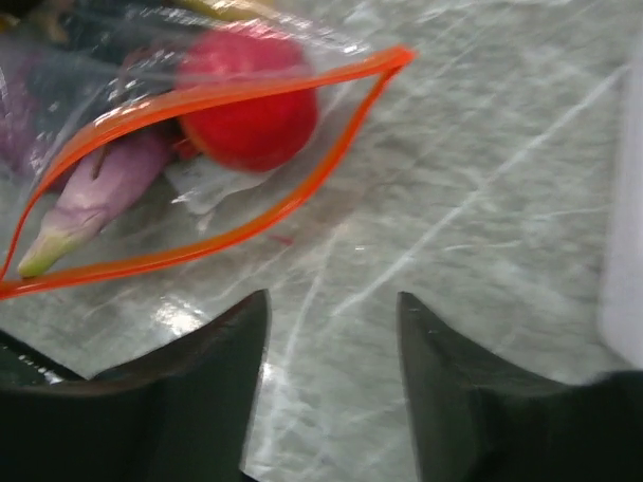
| claw tip to the purple eggplant seen at (97, 195) distance (metres) | 0.147 |
| the red tomato seen at (255, 134) left-right offset from the gripper axis (metres) | left: 0.041 |
| the red tomato seen at (255, 134) offset from the jaw tips along pointing direction (metres) | 0.096 |
